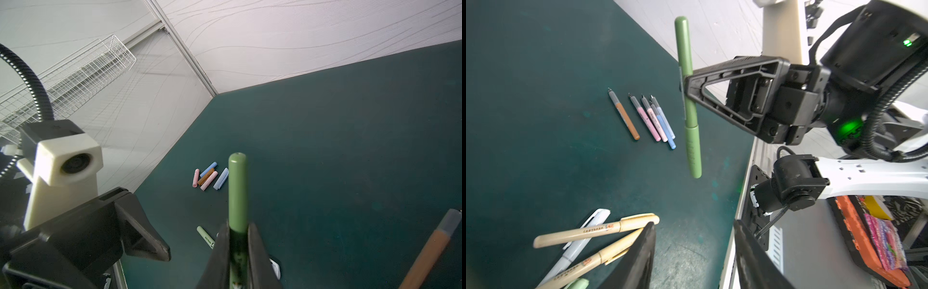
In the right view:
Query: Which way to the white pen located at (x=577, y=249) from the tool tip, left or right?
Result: left
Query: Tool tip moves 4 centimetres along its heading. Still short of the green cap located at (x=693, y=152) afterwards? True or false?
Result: true
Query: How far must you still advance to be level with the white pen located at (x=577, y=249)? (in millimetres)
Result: 51 millimetres
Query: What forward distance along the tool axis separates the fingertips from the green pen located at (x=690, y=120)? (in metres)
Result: 0.074 metres
